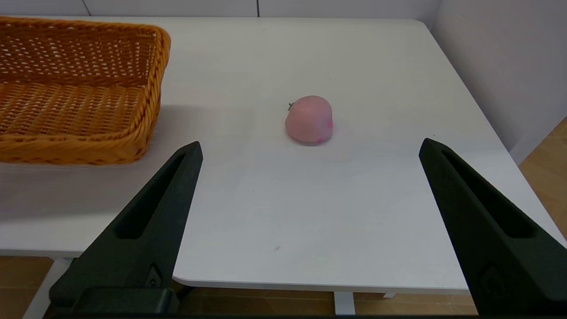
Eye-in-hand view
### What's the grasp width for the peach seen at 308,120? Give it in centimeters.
5.9

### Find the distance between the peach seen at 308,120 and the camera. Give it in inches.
13.5

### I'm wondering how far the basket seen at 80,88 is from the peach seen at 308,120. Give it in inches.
13.6

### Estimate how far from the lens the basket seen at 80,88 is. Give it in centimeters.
42.2

